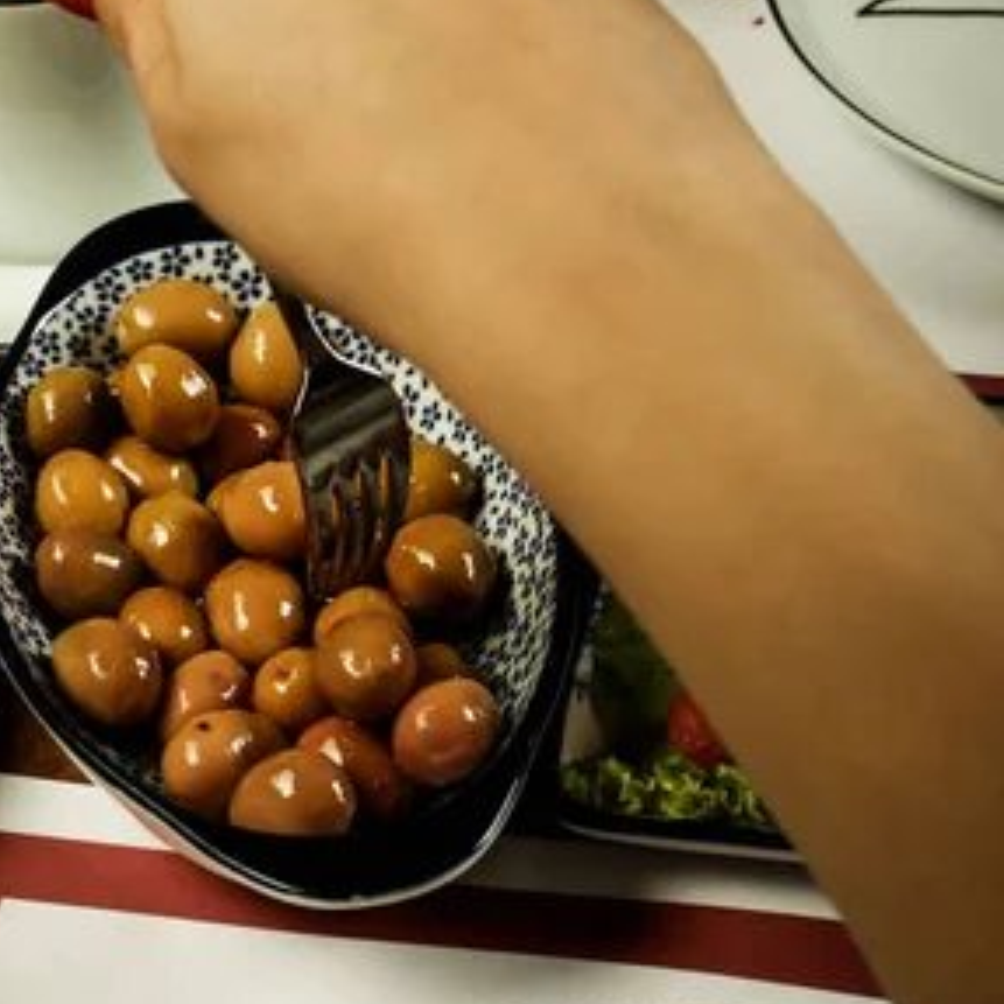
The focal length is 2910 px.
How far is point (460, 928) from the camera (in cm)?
60.0
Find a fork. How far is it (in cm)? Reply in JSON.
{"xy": [334, 390], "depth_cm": 63.1}
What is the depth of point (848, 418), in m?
0.459
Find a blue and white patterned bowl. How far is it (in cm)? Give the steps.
Pixel: (131, 771)
Opposite edges: (33, 316), (495, 834)
Size in pixels = √((495 − 33)² + (834 − 316)²) = 694 px
True size ≈ 14.5 cm
Depth = focal length × true size / size in pixels = 2910 × 14.5 / 694 = 60.8 cm
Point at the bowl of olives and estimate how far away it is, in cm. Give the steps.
Pixel: (222, 582)
Opposite edges: (33, 316), (474, 862)
Size in pixels = √((474 − 33)² + (862 − 316)²) = 702 px
True size ≈ 14.9 cm
Depth = focal length × true size / size in pixels = 2910 × 14.9 / 702 = 61.8 cm
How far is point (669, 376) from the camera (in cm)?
47.0
